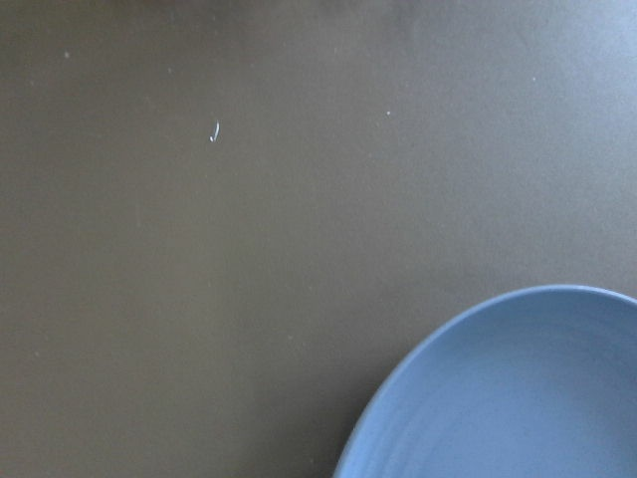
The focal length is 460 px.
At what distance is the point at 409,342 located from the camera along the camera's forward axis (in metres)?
0.20

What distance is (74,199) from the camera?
17.3cm

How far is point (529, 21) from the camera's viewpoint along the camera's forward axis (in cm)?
24.7

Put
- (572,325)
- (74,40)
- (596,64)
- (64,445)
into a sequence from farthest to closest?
(596,64)
(572,325)
(74,40)
(64,445)

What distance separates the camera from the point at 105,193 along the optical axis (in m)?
0.18

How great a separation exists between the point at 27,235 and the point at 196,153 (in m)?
0.07

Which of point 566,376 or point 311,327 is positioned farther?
point 566,376

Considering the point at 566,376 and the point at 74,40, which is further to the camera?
the point at 566,376

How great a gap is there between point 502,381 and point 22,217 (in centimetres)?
20.5

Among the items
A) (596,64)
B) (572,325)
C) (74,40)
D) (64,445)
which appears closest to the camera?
(64,445)

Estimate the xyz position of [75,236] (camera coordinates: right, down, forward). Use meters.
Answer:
(-0.090, -0.002, 0.171)

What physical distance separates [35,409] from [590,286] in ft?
0.81

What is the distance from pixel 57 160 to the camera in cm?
17.4

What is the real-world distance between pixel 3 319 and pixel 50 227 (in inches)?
1.39

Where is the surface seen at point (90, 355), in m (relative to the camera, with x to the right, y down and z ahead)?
(-0.082, 0.041, 0.166)

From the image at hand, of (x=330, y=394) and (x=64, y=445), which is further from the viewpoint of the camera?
(x=330, y=394)

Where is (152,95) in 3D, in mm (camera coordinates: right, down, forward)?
(-67, -59, 188)

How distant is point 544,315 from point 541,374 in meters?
0.03

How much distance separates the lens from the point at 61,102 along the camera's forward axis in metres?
0.18

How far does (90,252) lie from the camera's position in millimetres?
172

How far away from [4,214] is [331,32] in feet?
0.51

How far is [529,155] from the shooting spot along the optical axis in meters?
0.23

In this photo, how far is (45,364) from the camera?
0.16 m
